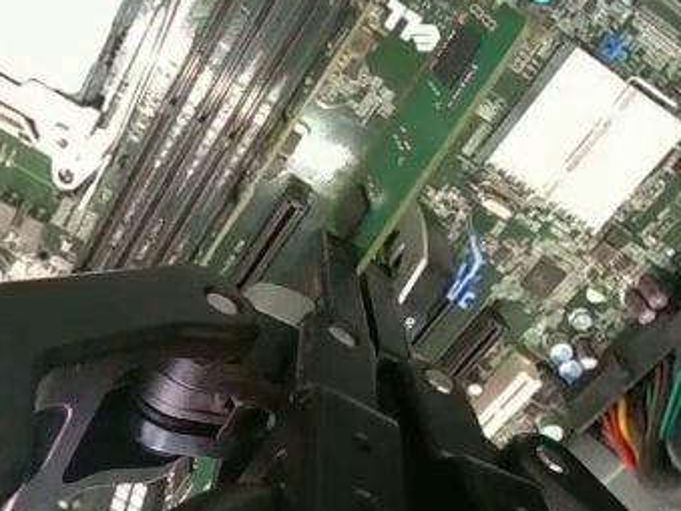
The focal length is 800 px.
<question>Using depth, how far is the spot at pixel (x=577, y=347) from the spot at pixel (x=529, y=314)?</question>
<answer>around 20 mm</answer>
<question>Depth of the spot at pixel (x=529, y=314) from the viewer?</question>
<answer>around 285 mm</answer>
<question>Report the depth value at the spot at pixel (x=117, y=147).</question>
<answer>around 254 mm</answer>
<question>Of the spot at pixel (x=131, y=314) and the spot at pixel (x=577, y=347), which one is farther from the camera?</question>
<answer>the spot at pixel (x=577, y=347)</answer>
<question>what's the real distance the spot at pixel (x=117, y=147) to the spot at pixel (x=131, y=314)</question>
<answer>around 162 mm</answer>
<question>How far does the spot at pixel (x=657, y=208) lie from the point of view of this shot?</question>
<answer>around 267 mm</answer>
